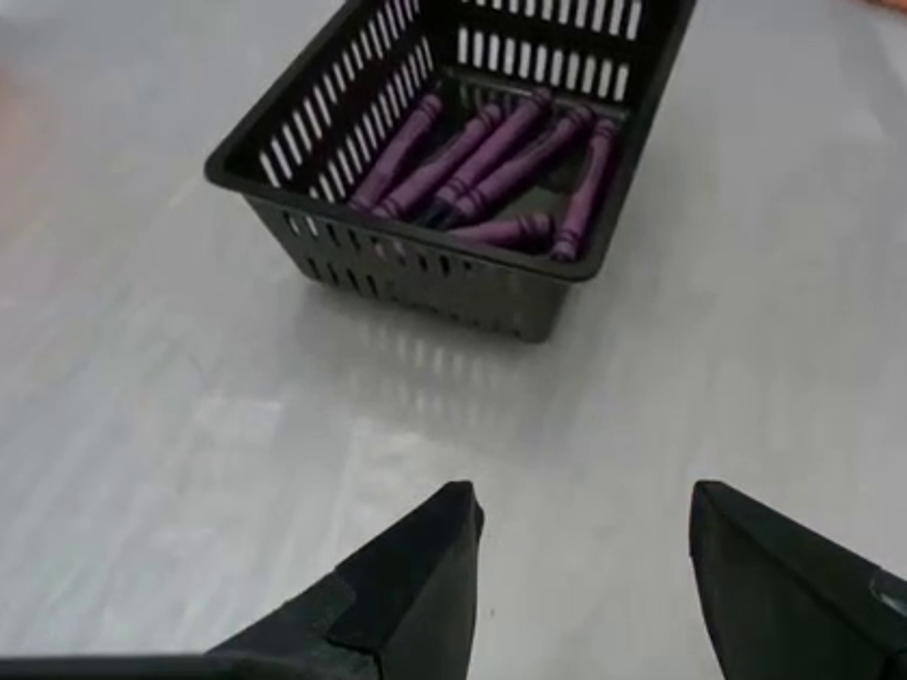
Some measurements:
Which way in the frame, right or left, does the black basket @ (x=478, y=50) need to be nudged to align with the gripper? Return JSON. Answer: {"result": "right"}
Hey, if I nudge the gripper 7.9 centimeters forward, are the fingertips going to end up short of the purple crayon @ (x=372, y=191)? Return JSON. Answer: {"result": true}
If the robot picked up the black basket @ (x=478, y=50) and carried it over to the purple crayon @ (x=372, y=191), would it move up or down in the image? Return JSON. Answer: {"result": "down"}
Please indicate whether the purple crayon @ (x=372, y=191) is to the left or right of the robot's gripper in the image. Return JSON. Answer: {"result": "left"}
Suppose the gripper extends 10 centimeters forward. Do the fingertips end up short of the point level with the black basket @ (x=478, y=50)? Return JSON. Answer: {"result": true}
